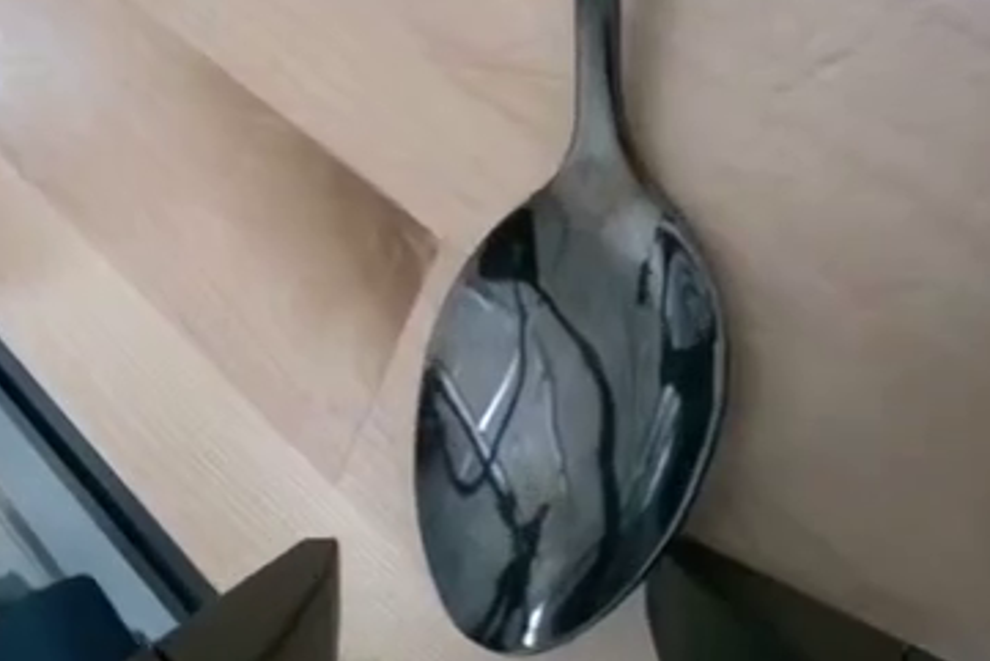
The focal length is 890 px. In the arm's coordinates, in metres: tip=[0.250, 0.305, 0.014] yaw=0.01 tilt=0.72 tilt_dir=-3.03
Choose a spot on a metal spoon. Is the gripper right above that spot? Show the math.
Metal spoon: pixel (569, 429)
Spot straight below the gripper: (492, 571)
Offset right in the picture: about 0.007 m
Offset up in the picture: about 0.021 m
Picture right, in the arm's axes = (cos(yaw), sin(yaw)) = (cos(0.01), sin(0.01)) = (1.000, 0.010)
Picture up, in the arm's axes = (-sin(yaw), cos(yaw)) = (-0.010, 1.000)
Move = offset right * picture right + offset up * picture up = 0.007 * (1.000, 0.010) + 0.021 * (-0.010, 1.000) = (0.007, 0.021) m
Target = tip + move = (0.250, 0.305) + (0.007, 0.021) = (0.257, 0.326) m
Length of the move = sqrt(0.007^2 + 0.021^2) = 0.022 m
Lined up (within 0.02 m)? 0.022 >= 0.02, so no
